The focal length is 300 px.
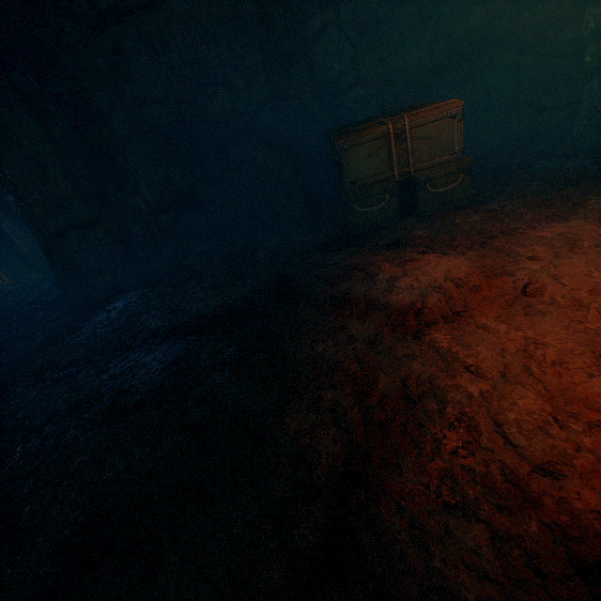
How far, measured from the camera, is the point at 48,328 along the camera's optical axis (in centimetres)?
649

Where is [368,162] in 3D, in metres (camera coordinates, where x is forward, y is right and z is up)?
(5.22, 1.18, 2.39)

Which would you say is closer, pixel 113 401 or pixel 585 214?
pixel 113 401

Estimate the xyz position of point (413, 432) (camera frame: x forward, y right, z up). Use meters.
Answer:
(2.34, 0.88, -1.03)

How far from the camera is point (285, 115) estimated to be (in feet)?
27.2

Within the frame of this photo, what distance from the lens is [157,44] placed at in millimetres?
6055

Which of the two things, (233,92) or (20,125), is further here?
(233,92)

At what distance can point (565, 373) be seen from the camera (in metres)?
2.43

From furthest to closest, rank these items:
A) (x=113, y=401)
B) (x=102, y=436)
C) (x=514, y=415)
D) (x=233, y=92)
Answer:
(x=233, y=92)
(x=113, y=401)
(x=102, y=436)
(x=514, y=415)

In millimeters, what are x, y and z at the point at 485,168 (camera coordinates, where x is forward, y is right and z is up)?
(6969, 4279, 3060)

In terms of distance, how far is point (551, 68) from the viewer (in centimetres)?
648

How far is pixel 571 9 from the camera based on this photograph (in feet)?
19.4

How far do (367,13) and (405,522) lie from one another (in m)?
9.84

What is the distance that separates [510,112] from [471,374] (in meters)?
8.02

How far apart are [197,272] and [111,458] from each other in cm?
442

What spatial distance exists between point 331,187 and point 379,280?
5207mm

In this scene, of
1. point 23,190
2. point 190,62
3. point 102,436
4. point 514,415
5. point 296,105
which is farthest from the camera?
point 296,105

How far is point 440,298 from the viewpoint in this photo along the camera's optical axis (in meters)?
3.65

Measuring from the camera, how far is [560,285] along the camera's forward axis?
3.24 m

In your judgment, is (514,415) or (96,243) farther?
(96,243)

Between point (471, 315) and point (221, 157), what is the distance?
24.9 feet

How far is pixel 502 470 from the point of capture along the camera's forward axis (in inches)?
75.6

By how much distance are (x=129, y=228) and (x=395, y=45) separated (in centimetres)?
758
